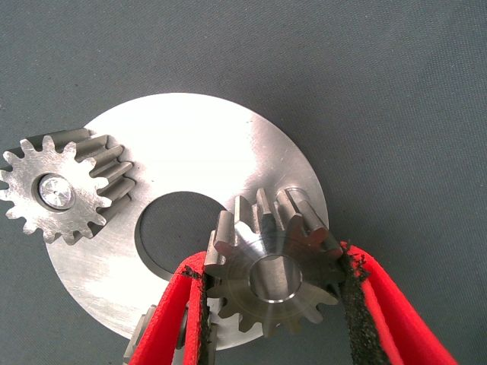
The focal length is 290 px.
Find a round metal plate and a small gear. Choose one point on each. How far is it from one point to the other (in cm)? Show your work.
Round metal plate: pixel (203, 144), depth ≈ 12.7 cm
Small gear: pixel (68, 184), depth ≈ 10.4 cm
Difference across the image ≈ 4.8 cm
Depth difference = 12.7 - 10.4 = 2.3 cm
Straight-line distance = √(difference across the image² + depth difference²) = √(4.8² + 2.3²) = 5.3 cm
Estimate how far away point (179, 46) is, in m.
0.123
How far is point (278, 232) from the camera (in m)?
0.081
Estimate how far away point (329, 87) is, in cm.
12.9
